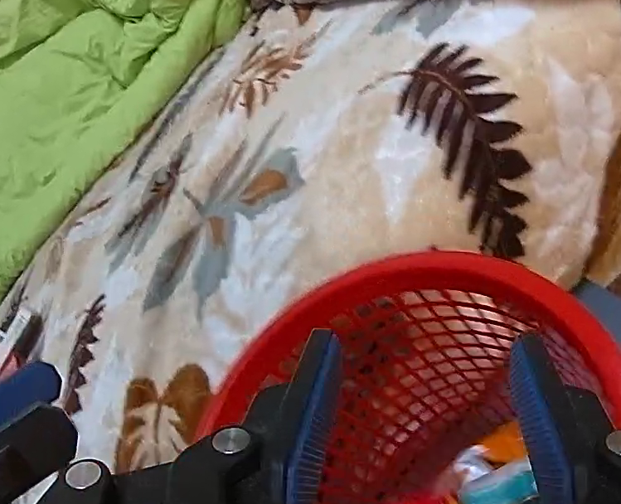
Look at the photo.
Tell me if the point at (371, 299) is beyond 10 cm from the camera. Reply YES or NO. YES
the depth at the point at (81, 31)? 75.8 cm
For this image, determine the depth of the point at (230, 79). 54.3 cm
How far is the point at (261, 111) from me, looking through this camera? 44.0 cm
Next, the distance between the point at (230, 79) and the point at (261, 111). 13.1 cm
